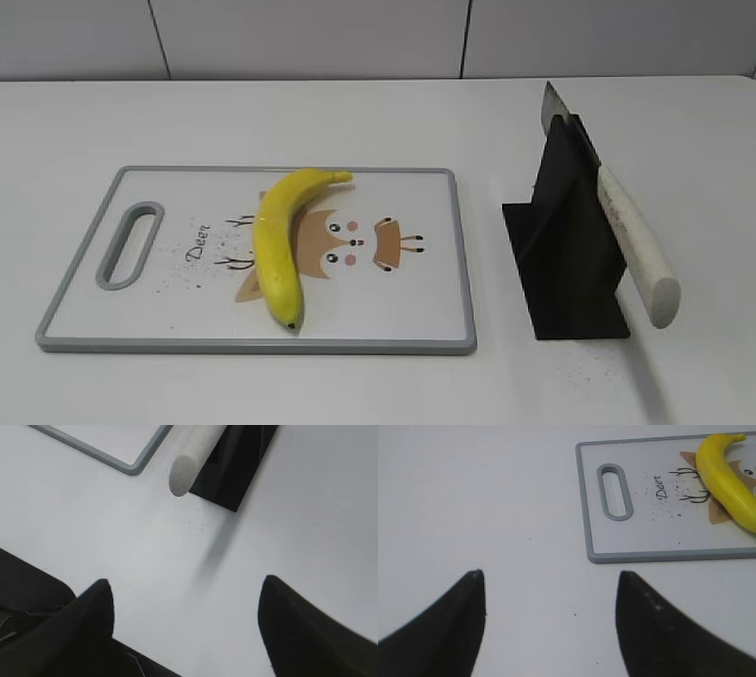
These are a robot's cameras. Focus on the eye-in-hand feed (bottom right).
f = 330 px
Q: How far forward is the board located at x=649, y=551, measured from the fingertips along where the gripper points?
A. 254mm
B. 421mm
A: A
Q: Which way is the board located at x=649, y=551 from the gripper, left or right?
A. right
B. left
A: A
